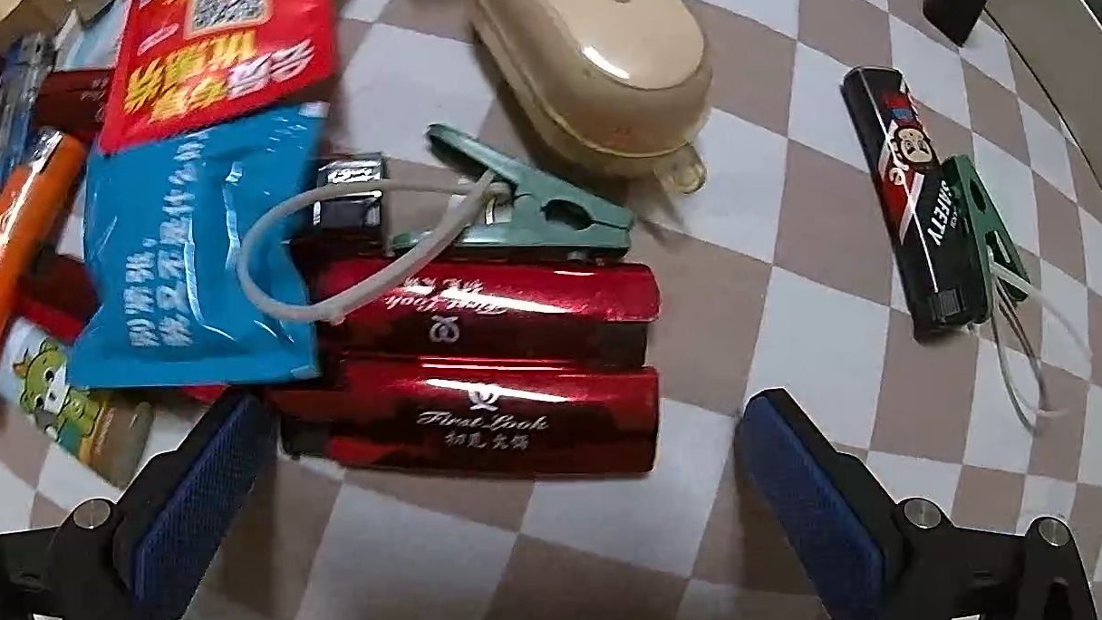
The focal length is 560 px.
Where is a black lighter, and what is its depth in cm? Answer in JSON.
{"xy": [916, 199], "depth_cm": 12.4}
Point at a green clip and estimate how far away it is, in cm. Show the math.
Position in the image: (536, 213)
Endpoints: (497, 254), (537, 169)
Span in the image = √((537 - 497)² + (254 - 169)²) = 94 px
True span ≈ 2.1 cm
Distance from the camera = focal length × true span / span in the image = 560 × 2.1 / 94 = 12.5 cm
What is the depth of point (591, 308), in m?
0.113
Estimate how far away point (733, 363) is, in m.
0.119
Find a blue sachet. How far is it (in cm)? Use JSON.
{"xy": [191, 245], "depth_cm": 9.9}
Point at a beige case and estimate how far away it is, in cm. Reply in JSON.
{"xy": [590, 36], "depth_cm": 10.5}
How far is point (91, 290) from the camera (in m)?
0.108
